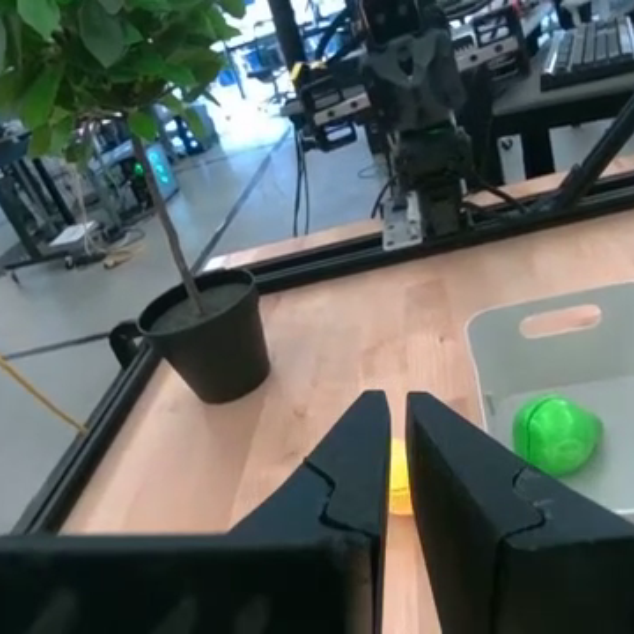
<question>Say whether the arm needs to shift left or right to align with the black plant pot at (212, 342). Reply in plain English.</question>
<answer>The lateral correction needed for the black plant pot at (212, 342) is to the left.</answer>
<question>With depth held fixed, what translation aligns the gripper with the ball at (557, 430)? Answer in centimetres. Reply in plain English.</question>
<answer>The sideways and vertical offset from the gripper's axis to the ball at (557, 430) is 12.3 centimeters right and 13.3 centimeters down.</answer>
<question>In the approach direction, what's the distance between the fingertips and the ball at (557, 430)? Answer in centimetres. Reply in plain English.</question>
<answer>Measured along the approach axis, the fingertips are short of the ball at (557, 430) by 22.1 centimeters.</answer>
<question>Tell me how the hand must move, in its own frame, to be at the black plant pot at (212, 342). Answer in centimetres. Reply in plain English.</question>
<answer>Measured from the fingertips in the tool frame, the black plant pot at (212, 342) lies 13.4 centimeters left, 13.7 centimeters down and 38.0 centimeters forward.</answer>
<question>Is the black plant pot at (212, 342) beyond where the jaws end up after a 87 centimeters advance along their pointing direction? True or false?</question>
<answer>False.</answer>
